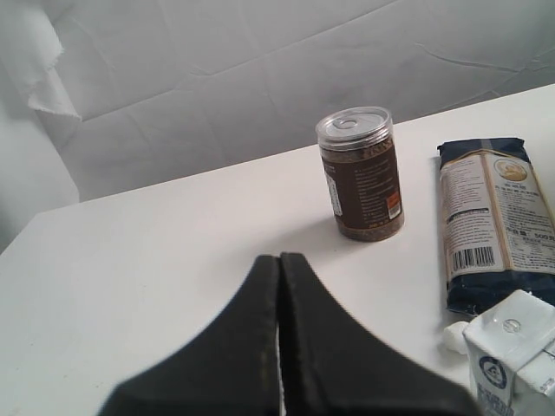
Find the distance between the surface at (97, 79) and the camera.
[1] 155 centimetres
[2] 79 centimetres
2
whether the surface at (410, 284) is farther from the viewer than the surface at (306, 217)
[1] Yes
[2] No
2
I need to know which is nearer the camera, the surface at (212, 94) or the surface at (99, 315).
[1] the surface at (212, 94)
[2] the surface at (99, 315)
2
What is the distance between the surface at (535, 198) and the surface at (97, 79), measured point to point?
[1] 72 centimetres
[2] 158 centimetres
1
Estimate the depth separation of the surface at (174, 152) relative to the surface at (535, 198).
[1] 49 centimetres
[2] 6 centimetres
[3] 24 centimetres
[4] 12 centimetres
1
